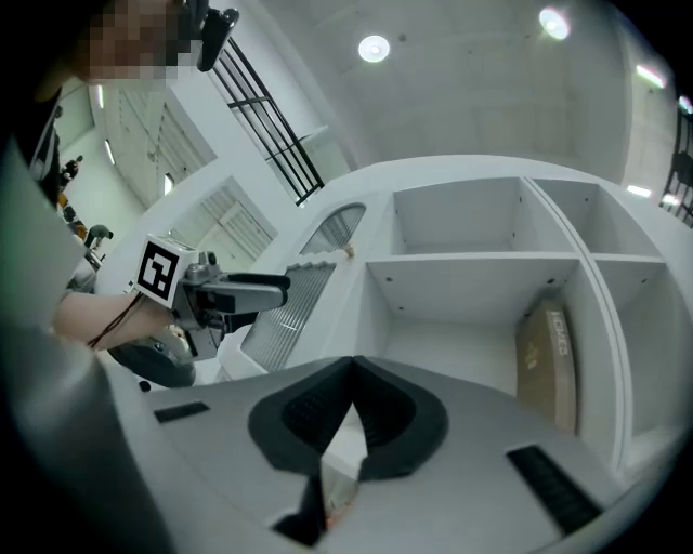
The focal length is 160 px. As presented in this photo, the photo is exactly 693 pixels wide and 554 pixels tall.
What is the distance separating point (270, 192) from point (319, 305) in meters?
1.800

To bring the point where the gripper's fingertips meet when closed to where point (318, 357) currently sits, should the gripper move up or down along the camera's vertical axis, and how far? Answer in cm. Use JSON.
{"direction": "down", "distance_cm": 6.4}

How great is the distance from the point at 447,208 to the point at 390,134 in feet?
14.248

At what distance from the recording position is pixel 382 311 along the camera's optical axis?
0.397 m

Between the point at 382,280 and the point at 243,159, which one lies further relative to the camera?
the point at 243,159

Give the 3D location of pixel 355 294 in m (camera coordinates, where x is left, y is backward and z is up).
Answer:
(-0.007, -0.292, -0.034)

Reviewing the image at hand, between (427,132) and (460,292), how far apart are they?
4.572 m

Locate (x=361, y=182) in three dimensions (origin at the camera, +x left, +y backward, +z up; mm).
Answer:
(-101, -1626, 1017)

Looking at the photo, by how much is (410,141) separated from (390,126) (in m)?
0.622

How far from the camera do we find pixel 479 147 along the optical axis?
2.653 meters

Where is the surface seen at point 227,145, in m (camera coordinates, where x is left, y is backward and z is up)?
(1.186, -1.086, 1.253)

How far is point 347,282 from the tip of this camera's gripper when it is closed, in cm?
19.3

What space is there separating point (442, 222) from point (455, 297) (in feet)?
1.030

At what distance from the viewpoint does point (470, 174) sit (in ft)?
2.812

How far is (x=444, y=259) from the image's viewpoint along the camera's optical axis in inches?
9.90

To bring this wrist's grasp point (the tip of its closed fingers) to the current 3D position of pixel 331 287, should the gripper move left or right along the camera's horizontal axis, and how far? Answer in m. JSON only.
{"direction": "left", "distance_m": 0.030}

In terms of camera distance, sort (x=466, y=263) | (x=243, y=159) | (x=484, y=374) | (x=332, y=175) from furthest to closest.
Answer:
(x=332, y=175)
(x=243, y=159)
(x=484, y=374)
(x=466, y=263)

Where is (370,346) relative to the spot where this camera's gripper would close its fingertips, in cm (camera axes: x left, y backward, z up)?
(-4.9, -23.6, -10.3)

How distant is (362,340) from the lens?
1.018ft

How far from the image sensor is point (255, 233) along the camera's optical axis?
220.3 centimetres

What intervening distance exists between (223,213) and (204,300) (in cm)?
270.9

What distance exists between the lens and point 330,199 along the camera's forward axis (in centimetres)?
164.1

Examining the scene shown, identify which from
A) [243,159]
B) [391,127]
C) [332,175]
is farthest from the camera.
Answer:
[332,175]

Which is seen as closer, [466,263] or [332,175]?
[466,263]

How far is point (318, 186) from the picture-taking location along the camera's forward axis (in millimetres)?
2379

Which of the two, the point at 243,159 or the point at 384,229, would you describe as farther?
the point at 243,159

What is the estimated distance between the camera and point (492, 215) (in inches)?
16.06
